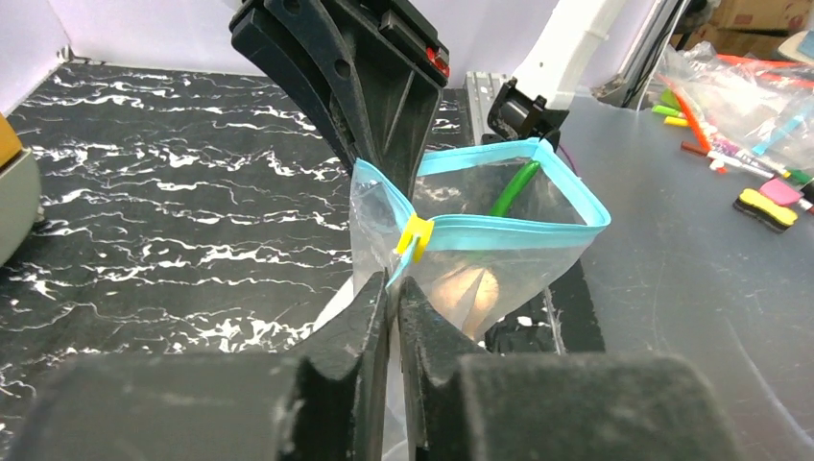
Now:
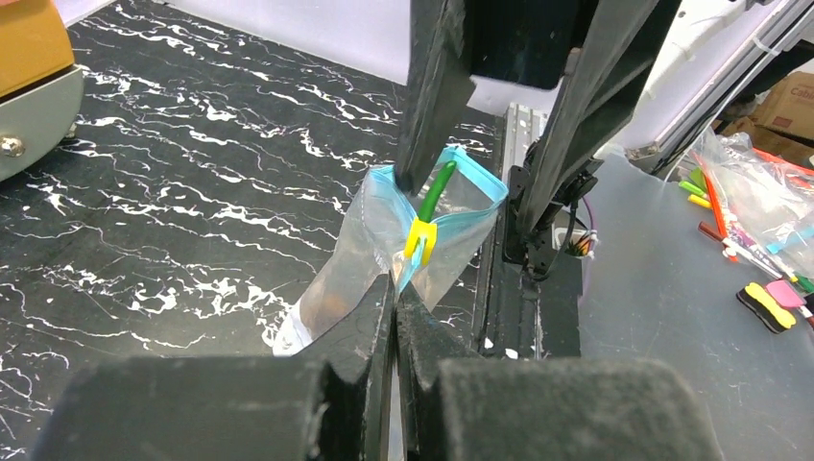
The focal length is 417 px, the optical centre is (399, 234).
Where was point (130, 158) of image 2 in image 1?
[105, 227]
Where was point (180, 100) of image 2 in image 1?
[140, 155]
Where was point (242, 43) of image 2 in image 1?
[188, 83]
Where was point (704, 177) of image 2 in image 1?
[675, 96]
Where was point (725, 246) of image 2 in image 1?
[711, 159]
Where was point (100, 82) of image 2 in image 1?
[57, 158]
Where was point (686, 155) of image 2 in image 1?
[652, 78]
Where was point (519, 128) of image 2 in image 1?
[481, 95]
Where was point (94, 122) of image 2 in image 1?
[61, 200]
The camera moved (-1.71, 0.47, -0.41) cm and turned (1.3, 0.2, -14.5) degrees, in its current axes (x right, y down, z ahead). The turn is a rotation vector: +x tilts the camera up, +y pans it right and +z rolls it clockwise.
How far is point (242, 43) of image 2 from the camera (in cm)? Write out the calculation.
Same point in image 1: (188, 83)
Lens distortion: small
Corrected for the turn = (188, 83) rotated by (-1.3, -0.2, 14.5) degrees = (231, 46)
Shift in x = 231 - 242 = -11 px
Pixels from centre = 231 - 399 = -168 px
Depth = (focal length · move right - pixels from centre · move ahead) / shift = (417 · (-1.71) - (-168) · (-0.41)) / (-11) = (-713.07 - 68.88) / (-11) = -781.95 / (-11) = 71.1 cm
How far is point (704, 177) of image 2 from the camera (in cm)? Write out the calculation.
Same point in image 1: (675, 96)
Lens distortion: small
Corrected for the turn = (675, 96) rotated by (-1.3, -0.2, 14.5) degrees = (696, 179)
Shift in x = 696 - 704 = -8 px, too small to triangulate
Depth by eye ≈ 75.6 cm
